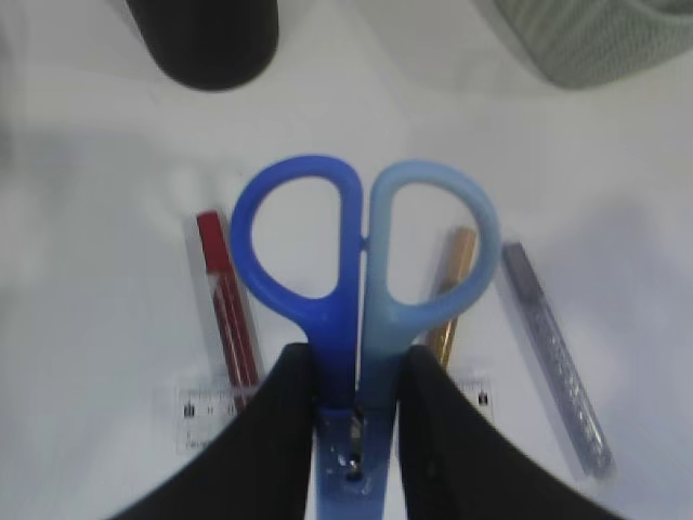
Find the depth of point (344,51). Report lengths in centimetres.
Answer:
33.5 centimeters
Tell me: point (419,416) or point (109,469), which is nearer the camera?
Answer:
point (419,416)
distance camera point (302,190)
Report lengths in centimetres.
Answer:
31.1 centimeters
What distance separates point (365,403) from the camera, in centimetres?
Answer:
11.6 centimeters
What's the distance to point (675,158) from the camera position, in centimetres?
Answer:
33.8 centimeters
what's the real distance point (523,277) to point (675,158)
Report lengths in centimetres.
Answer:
13.3 centimeters
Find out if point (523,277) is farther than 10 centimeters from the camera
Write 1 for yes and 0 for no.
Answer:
1
